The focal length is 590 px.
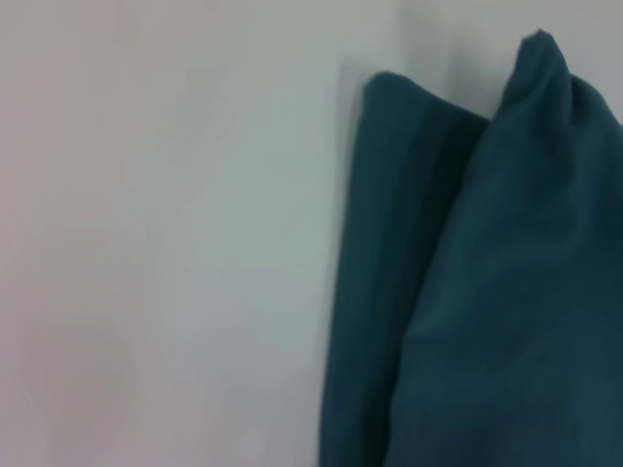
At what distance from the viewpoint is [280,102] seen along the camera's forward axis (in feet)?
0.82

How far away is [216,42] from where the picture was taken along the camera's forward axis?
0.794ft

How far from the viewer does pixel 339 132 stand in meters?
0.26

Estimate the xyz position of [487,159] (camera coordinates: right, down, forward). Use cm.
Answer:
(8.4, -3.6, 27.4)

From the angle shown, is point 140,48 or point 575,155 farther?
point 575,155

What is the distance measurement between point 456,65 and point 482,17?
0.04m

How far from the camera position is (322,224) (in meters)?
0.25

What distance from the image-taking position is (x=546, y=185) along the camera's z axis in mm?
280

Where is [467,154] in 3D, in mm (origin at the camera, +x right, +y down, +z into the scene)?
(76, -39, 277)

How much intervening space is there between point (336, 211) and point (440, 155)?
0.196 feet

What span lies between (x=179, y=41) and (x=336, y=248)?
10.4 centimetres

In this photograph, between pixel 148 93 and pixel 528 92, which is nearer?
pixel 148 93

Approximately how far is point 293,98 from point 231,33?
0.119 feet

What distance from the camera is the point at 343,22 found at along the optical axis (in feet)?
0.89

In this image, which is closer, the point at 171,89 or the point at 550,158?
the point at 171,89

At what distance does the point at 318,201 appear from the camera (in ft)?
0.81

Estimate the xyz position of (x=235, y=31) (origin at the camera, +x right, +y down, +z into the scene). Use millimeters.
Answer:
(-29, -85, 247)

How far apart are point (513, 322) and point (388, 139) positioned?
9.7cm

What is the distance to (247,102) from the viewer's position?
9.56 inches

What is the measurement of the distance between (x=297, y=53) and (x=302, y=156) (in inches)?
1.84

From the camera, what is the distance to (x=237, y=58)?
24.4cm
